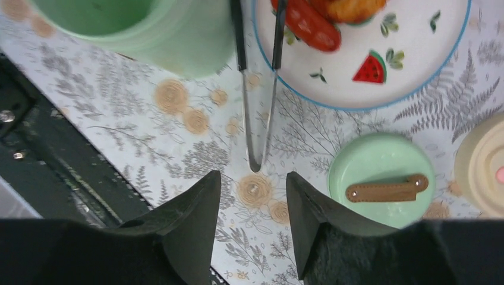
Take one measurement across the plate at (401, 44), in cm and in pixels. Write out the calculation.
True size ≈ 17.7 cm
Edges: (282, 81), (462, 32)
Apparent size = √((462 - 282)² + (81 - 32)²) = 187 px
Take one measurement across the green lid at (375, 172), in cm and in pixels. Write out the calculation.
True size ≈ 10.4 cm
Edges: (338, 154), (431, 200)
Apparent size = √((431 - 338)² + (200 - 154)²) = 104 px
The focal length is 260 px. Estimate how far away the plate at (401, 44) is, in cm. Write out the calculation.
Depth = focal length · true size / apparent size = 260 · 17.7 / 187 = 24.6 cm
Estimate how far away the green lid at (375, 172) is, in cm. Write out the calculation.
Depth = focal length · true size / apparent size = 260 · 10.4 / 104 = 26.0 cm
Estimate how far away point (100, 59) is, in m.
0.300
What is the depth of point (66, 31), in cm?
14.2
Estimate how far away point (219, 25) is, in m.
0.211
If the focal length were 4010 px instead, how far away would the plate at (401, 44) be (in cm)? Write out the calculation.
Depth = focal length · true size / apparent size = 4010 · 17.7 / 187 = 379.6 cm
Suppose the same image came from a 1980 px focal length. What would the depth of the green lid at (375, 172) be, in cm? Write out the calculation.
Depth = focal length · true size / apparent size = 1980 · 10.4 / 104 = 198.0 cm
